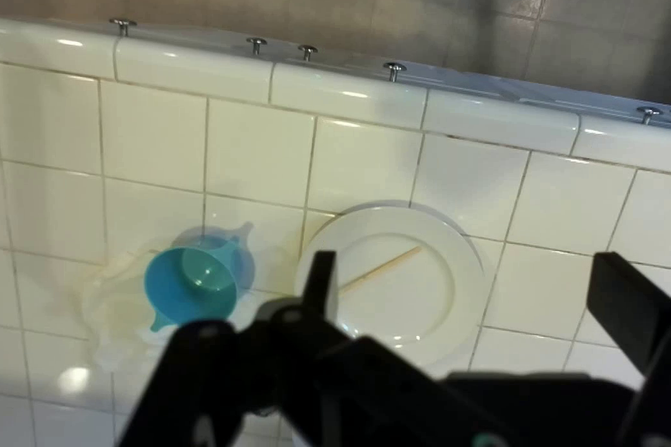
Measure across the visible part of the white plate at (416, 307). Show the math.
Real span ~ 20.6 cm
Edges: (312, 241), (480, 315)
Span in pixels = sqrt((480 - 312)**2 + (315 - 241)**2) = 184 px
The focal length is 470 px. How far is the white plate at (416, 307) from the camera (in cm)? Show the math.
Distance = focal length * real span / span in pixels = 470 * 20.6 / 184 = 52.6 cm
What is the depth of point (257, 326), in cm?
11.9
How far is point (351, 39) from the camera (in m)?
1.353
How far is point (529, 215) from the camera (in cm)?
50.9
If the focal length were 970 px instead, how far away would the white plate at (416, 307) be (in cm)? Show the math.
Distance = focal length * real span / span in pixels = 970 * 20.6 / 184 = 108.6 cm
